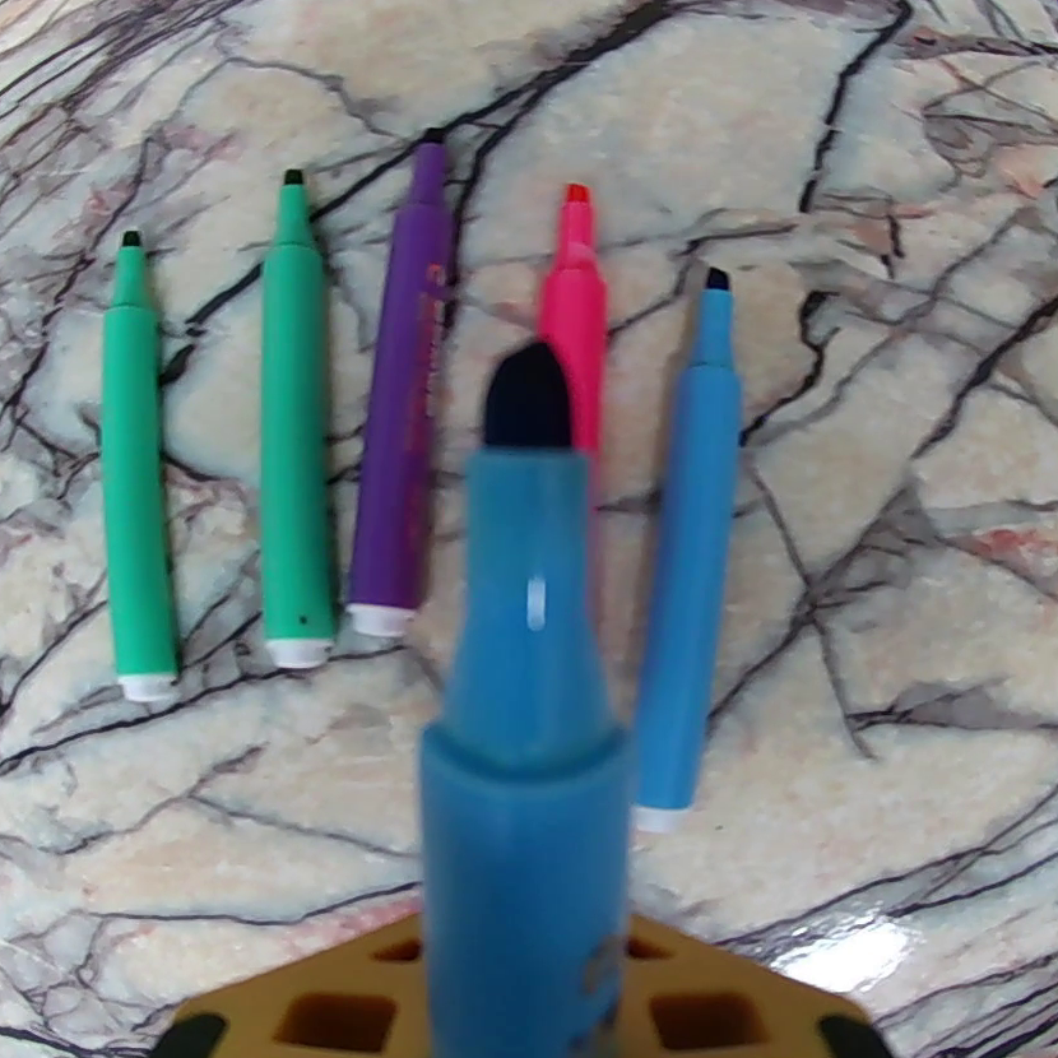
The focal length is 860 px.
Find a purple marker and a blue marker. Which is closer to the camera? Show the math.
Purple marker: at (389, 528), depth ≈ 18.1 cm
Blue marker: at (525, 760), depth ≈ 4.6 cm
Comparison: 4.6 < 18.1
Answer: blue marker
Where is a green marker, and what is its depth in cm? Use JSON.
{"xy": [134, 515], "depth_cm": 18.8}
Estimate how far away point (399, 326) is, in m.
0.19
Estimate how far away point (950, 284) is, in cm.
19.1
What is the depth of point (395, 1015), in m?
0.07
